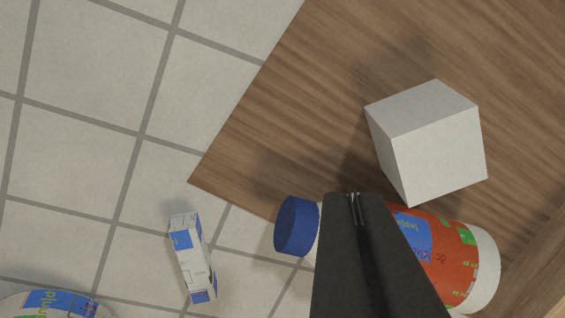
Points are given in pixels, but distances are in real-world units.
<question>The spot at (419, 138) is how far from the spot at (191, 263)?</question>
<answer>~13.9 centimetres</answer>
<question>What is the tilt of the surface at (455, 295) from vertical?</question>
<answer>~87 deg</answer>
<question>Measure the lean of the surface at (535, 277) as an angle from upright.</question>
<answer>~0 deg</answer>
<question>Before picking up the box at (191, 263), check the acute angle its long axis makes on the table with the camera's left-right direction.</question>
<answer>~82 deg</answer>
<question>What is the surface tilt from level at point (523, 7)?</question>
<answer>~0 deg</answer>
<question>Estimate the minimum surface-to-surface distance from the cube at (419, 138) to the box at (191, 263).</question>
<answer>~10.7 centimetres</answer>
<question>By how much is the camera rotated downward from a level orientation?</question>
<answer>~61 deg</answer>
